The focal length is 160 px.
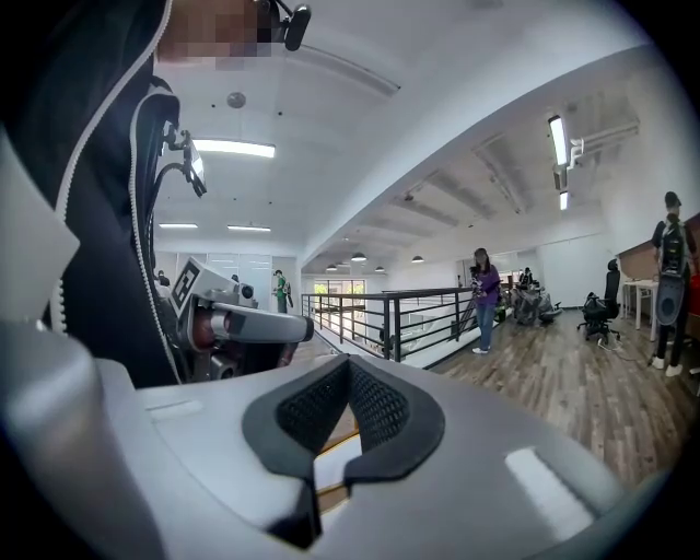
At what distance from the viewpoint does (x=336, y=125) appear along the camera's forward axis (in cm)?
211.1

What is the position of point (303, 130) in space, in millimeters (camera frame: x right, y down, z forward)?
(-787, -2351, 2184)

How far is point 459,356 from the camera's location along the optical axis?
6.739 ft

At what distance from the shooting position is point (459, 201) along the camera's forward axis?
420.4 centimetres

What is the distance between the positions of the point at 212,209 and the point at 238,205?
994 mm

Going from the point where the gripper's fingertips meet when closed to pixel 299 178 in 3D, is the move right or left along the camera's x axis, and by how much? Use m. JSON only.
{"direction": "left", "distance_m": 1.195}

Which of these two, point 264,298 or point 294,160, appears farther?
point 264,298

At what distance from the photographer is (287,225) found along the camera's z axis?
5457 mm

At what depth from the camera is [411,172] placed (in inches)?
55.16

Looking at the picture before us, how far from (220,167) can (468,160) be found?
5345 millimetres

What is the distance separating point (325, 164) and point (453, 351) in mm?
4098

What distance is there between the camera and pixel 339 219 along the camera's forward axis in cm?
293.3

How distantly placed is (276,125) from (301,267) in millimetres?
4294

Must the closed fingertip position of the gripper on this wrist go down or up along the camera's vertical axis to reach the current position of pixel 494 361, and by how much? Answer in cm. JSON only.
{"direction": "down", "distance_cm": 115.0}

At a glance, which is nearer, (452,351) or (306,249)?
(452,351)

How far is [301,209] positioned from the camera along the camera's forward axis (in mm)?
4952

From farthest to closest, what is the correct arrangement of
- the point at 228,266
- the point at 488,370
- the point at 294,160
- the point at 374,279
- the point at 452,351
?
1. the point at 374,279
2. the point at 228,266
3. the point at 294,160
4. the point at 452,351
5. the point at 488,370

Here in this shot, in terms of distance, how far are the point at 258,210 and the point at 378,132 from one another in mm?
4448

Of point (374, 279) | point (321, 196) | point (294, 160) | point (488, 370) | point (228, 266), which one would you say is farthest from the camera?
point (374, 279)

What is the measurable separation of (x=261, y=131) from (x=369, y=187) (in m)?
2.135

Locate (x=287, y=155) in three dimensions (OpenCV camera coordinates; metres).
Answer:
(-1.252, -2.285, 2.726)

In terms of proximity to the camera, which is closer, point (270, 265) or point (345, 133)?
point (345, 133)

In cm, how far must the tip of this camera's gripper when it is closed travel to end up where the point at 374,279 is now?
621.1

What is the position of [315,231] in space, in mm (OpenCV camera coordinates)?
(-999, -1157, 4528)

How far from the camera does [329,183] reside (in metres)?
3.554

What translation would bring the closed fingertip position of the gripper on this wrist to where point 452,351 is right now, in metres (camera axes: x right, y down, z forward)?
(1.535, 1.147, 2.010)

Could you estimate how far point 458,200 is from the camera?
4.086 metres
